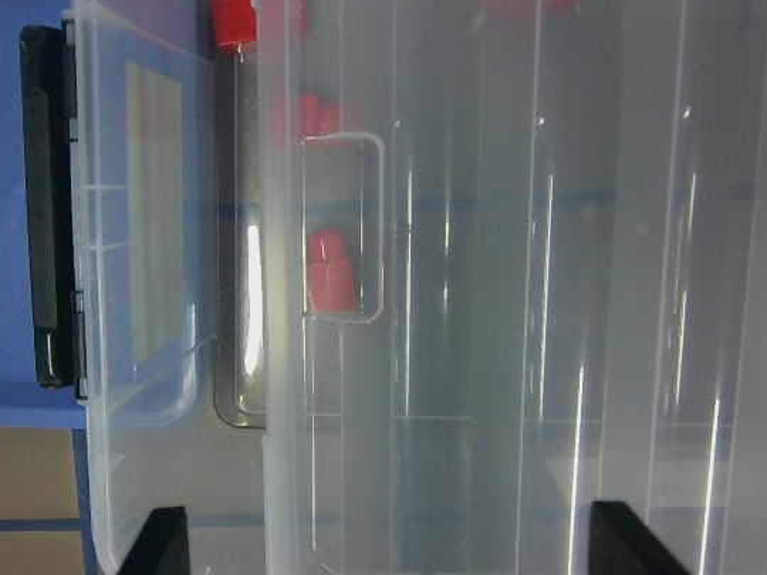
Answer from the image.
side offset from the jaws to the black latch at (47, 46)	left by 14.7 centimetres
forward reach from the jaw tips to the black latch at (47, 46)	16.4 centimetres
vertical error from the gripper's centerline to the black latch at (47, 46), wrist view	up by 15.0 centimetres
